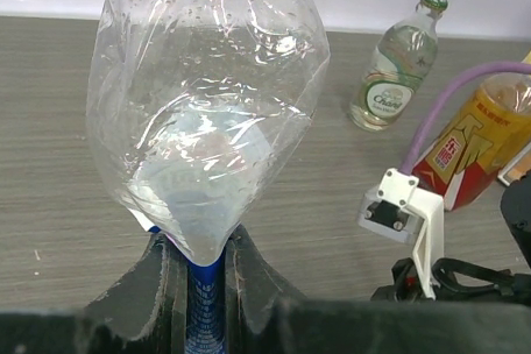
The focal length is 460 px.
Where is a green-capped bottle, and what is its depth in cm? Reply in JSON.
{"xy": [404, 56], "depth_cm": 48.6}
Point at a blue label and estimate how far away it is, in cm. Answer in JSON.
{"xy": [205, 314], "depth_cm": 12.1}
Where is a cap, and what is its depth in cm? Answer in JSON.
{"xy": [432, 0], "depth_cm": 45.5}
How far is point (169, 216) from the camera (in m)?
0.104
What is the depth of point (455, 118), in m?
0.455
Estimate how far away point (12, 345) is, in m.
0.032
